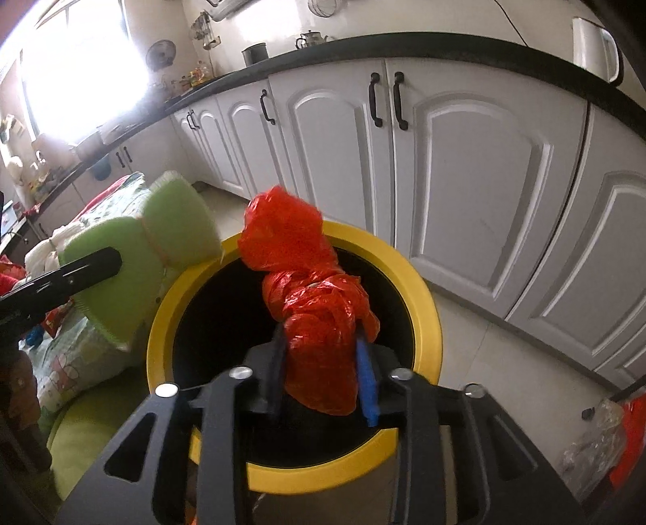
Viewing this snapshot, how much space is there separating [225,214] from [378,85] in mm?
1162

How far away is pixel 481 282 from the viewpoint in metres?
0.545

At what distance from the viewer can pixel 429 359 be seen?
16.5 centimetres

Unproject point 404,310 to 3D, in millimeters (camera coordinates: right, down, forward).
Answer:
(79, 43, 222)

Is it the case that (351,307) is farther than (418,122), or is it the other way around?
(418,122)

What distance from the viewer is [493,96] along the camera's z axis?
0.866 feet

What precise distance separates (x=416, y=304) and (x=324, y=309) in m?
0.125

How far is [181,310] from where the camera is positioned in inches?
9.20

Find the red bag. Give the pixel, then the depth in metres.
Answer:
(315, 307), 0.111 metres

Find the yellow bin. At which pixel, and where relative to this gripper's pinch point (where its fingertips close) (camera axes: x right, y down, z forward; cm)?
[420,299], offset (8.5, -0.7, 7.4)

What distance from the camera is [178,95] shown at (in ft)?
4.879

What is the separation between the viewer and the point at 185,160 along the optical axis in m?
1.511

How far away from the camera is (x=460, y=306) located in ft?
2.231

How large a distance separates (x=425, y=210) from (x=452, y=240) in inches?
3.94

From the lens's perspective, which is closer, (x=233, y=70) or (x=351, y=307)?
(x=351, y=307)

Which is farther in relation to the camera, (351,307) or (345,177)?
(345,177)

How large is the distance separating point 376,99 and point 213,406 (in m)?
0.564

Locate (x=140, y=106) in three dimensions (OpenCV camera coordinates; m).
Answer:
(-1.520, -1.338, 1.339)

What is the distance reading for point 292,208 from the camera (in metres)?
0.153
